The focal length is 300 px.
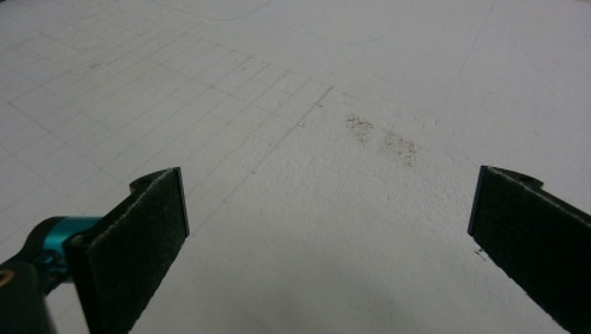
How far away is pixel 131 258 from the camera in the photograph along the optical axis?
65mm

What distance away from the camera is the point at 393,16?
293 mm

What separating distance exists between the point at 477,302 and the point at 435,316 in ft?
0.066

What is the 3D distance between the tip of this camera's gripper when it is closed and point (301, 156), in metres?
0.072

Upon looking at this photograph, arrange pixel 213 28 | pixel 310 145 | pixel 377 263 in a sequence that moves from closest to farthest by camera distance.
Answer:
pixel 377 263
pixel 310 145
pixel 213 28

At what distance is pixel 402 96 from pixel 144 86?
193mm

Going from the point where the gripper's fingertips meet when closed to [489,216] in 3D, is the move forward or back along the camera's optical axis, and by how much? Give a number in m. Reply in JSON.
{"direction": "back", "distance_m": 0.027}

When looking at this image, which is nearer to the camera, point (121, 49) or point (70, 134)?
point (70, 134)

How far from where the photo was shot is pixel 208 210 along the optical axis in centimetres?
16.1

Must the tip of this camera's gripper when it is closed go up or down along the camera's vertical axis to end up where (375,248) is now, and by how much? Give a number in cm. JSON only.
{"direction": "down", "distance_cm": 3.3}

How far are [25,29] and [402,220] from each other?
0.386 metres

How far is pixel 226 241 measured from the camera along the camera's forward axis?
0.149 meters

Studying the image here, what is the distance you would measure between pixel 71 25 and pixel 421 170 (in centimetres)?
35.3

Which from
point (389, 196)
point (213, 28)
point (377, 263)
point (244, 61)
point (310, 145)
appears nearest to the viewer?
point (377, 263)

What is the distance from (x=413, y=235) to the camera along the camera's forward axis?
0.148 m

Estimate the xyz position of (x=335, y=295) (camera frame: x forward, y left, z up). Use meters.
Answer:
(0.131, -0.017, -0.056)

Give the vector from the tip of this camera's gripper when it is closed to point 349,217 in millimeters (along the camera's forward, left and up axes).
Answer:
(43, -19, -20)

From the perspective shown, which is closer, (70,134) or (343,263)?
(343,263)

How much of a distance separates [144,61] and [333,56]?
0.159 metres

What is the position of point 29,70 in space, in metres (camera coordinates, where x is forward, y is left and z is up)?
(0.251, 0.221, 0.080)

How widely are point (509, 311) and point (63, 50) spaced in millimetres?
370

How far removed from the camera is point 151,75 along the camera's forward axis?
0.241 metres

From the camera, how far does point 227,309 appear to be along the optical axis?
0.129m

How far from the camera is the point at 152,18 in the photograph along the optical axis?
0.304 metres

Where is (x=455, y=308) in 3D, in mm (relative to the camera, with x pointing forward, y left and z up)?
(127, -68, -60)

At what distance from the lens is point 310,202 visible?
162mm

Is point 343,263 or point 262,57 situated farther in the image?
point 262,57
